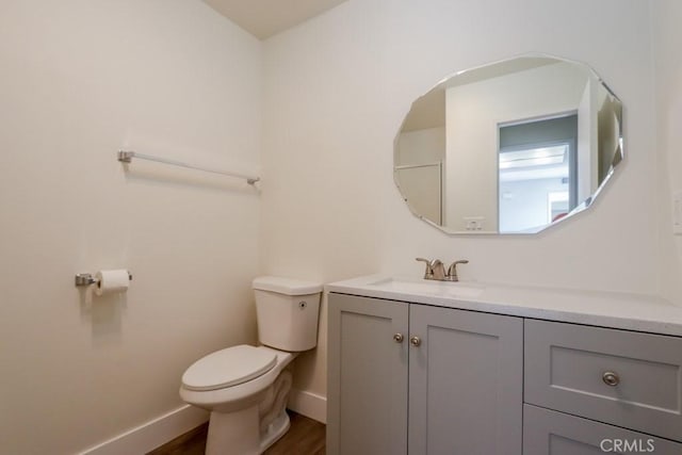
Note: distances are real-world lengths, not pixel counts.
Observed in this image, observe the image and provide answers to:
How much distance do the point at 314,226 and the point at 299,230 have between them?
4.6 inches

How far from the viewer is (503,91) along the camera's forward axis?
1385 millimetres

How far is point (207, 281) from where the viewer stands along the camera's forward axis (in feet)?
5.99

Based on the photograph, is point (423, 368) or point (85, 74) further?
point (85, 74)

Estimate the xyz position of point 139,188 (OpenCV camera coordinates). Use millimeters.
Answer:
(-978, -191, 1533)

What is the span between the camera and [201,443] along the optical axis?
161cm

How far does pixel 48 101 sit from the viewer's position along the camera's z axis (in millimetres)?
1258

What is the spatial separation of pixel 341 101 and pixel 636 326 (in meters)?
1.58

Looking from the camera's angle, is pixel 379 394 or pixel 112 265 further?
pixel 112 265

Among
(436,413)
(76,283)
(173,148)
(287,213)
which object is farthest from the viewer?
(287,213)

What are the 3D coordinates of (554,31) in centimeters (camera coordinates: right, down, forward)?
(86, -79, 127)

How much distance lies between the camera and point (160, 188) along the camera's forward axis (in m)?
1.62

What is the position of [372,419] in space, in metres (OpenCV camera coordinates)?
(0.12, 0.72, 1.18)

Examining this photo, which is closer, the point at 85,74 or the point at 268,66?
the point at 85,74

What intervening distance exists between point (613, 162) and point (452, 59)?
2.61ft

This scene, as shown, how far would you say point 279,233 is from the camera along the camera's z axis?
2.04m

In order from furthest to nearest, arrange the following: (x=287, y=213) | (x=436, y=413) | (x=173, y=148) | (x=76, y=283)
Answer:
(x=287, y=213), (x=173, y=148), (x=76, y=283), (x=436, y=413)

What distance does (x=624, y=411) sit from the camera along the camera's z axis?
0.79 metres

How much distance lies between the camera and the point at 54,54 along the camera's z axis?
4.17ft

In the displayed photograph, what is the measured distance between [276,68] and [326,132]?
2.15ft

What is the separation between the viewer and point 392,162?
1.62m

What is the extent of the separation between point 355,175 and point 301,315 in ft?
2.73

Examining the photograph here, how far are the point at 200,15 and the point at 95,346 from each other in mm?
1797
